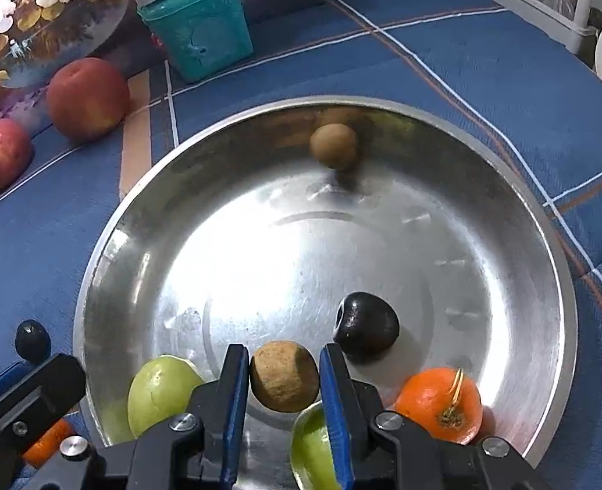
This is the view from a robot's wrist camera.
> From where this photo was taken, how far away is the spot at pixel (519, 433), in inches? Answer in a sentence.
The distance between the lens and the spot at pixel (519, 433) is 4 inches.
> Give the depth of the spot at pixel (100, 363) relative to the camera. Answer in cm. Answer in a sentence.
The spot at pixel (100, 363) has a depth from the camera of 15 centimeters.
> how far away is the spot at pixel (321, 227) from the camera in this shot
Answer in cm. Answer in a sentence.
The spot at pixel (321, 227) lies at roughly 20 centimeters from the camera.
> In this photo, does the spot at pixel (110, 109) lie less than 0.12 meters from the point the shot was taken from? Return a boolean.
False
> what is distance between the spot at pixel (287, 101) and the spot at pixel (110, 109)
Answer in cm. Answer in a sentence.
The segment joining the spot at pixel (287, 101) and the spot at pixel (110, 109) has a length of 17 centimeters.
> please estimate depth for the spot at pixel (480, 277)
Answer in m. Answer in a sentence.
The z-distance from the camera to the spot at pixel (480, 277) is 0.16 meters.
